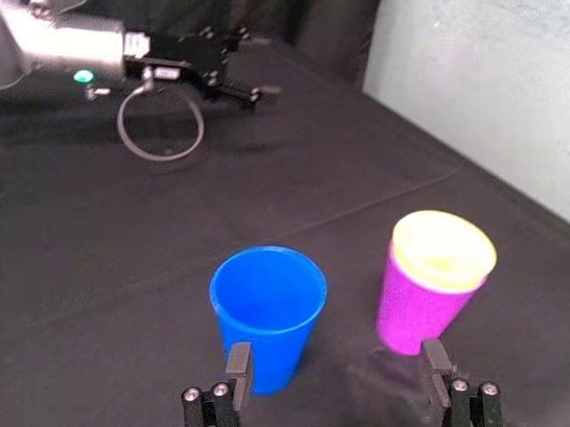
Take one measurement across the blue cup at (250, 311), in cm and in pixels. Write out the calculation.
Real size ≈ 6.0 cm
Endpoints: (209, 293), (309, 338)
Size in pixels = √((309 - 209)² + (338 - 293)²) = 110 px
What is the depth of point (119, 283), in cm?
31.9
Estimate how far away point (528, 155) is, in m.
0.751
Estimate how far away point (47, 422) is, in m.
0.236
